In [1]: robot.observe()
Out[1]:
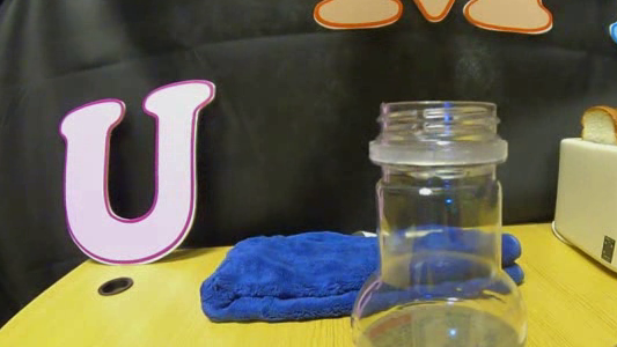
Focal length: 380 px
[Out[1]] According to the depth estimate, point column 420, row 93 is 0.498 m from the camera.
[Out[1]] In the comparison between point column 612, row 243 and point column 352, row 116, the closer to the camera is point column 612, row 243.
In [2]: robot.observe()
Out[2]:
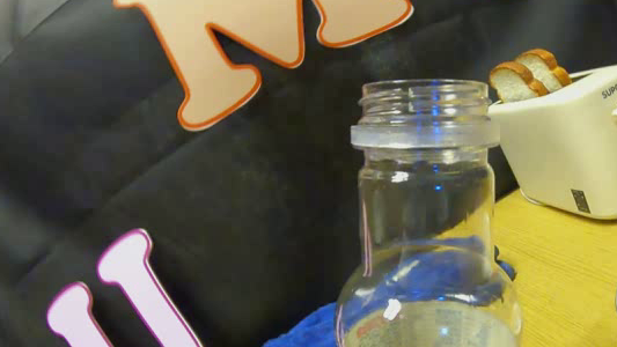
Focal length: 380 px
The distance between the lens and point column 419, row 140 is 0.081 m.
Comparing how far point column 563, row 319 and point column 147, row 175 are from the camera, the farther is point column 147, row 175.
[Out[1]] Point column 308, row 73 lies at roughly 0.503 m from the camera.
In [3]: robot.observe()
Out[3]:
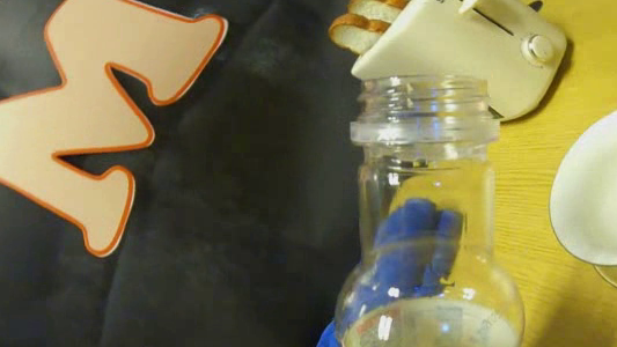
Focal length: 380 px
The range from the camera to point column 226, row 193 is 0.487 m.
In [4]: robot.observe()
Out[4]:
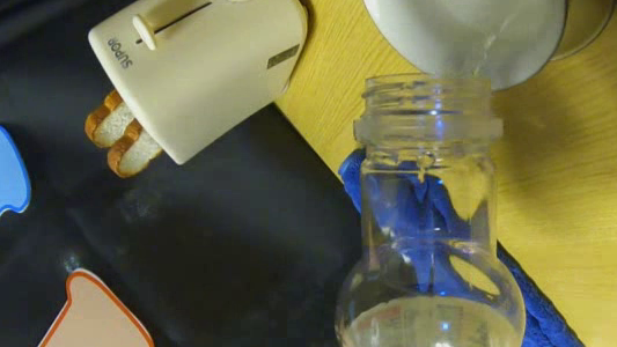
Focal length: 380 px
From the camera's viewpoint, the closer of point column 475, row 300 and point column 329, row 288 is point column 475, row 300.
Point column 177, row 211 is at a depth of 0.466 m.
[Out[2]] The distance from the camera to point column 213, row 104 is 0.481 m.
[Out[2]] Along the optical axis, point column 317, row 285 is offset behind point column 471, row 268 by 0.442 m.
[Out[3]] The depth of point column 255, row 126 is 0.498 m.
